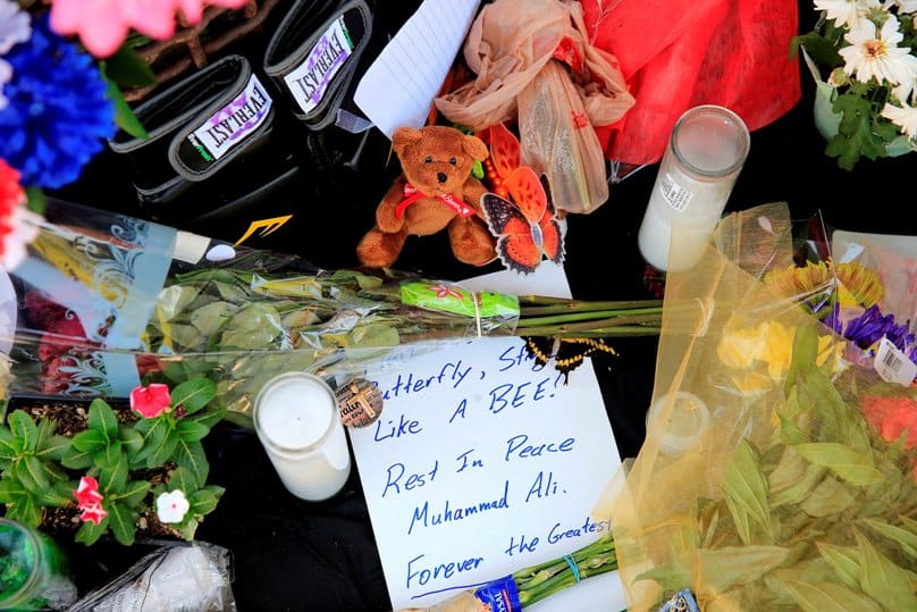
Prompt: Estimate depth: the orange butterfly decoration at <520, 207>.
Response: About 45.8 in

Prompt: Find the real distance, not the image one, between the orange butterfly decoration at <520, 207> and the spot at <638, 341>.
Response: About 6.6 in

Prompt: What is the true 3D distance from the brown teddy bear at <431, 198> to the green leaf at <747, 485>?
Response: About 14.5 in

